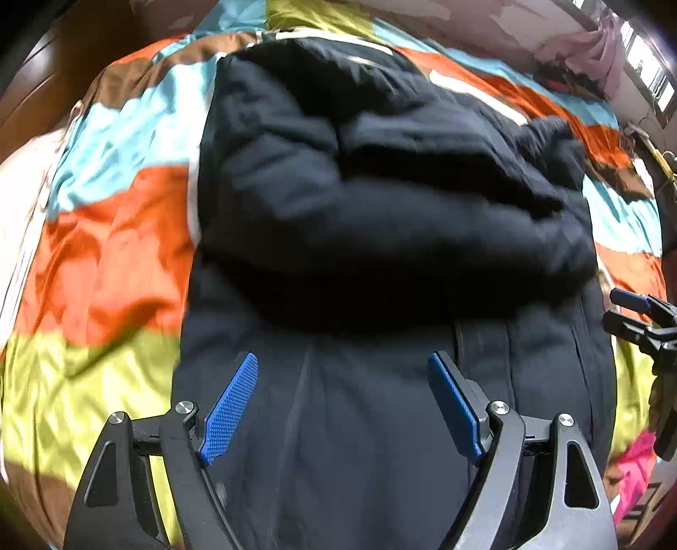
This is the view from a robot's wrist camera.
The dark padded jacket at <380, 220> has a depth from the camera of 0.202 meters.
From the viewpoint of this photo, the point at <364, 306> is 0.250 meters away.
The camera's distance to the point at <345, 188> comes out to 0.207 meters.
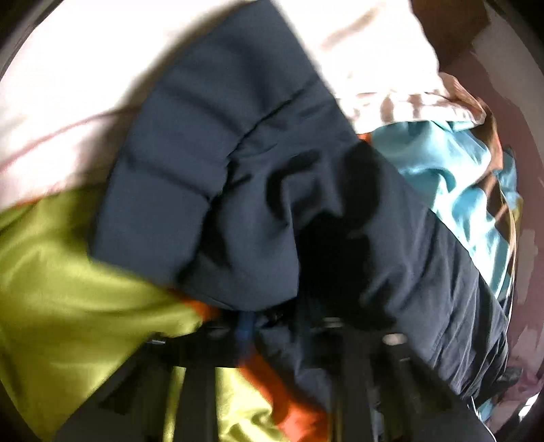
The point at <204, 376> has a depth from the camera of 0.052 meters.
From the viewpoint of this photo, the point at <313, 367> is 0.067 meters away.
The camera's distance to the point at <198, 388> comes out to 0.046 meters.
